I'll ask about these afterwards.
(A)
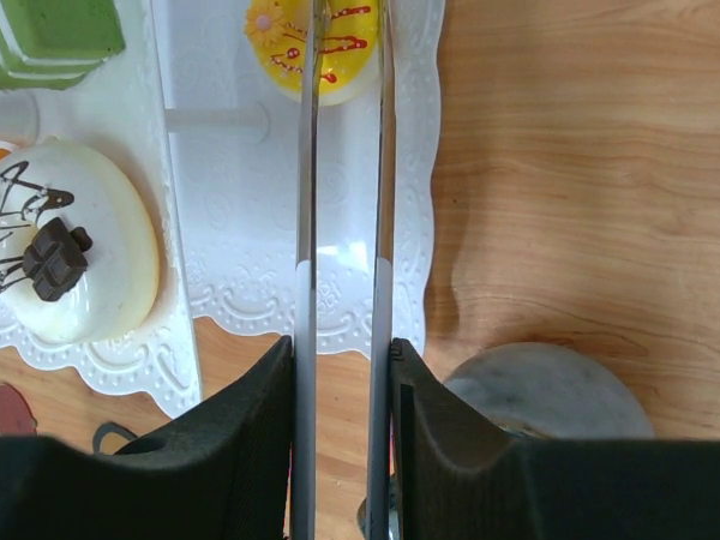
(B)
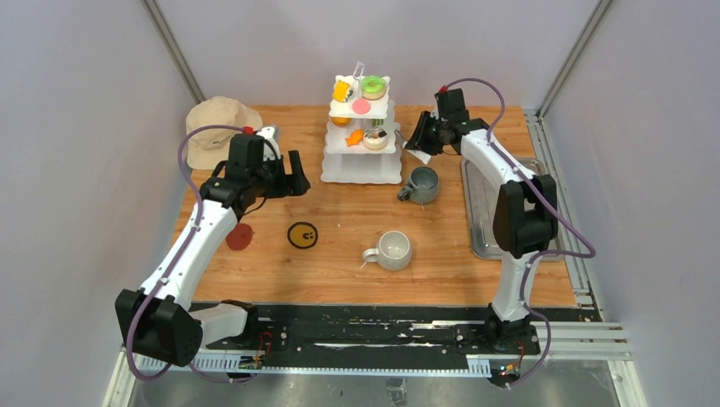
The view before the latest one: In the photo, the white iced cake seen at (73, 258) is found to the left of the gripper.
